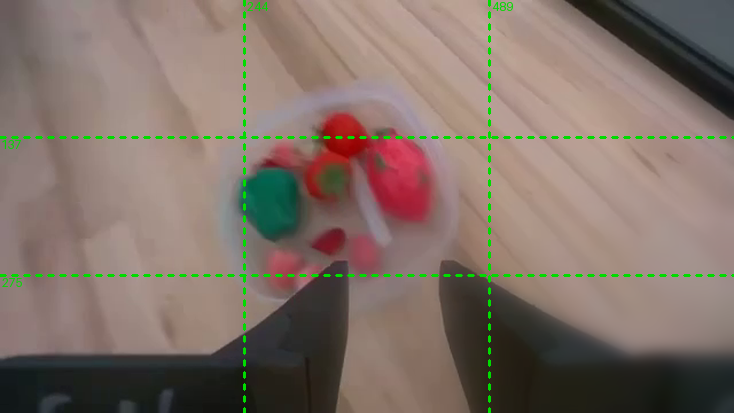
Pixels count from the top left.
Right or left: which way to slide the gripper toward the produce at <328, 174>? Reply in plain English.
That's left.
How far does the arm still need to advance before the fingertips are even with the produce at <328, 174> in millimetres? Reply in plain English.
About 179 mm.
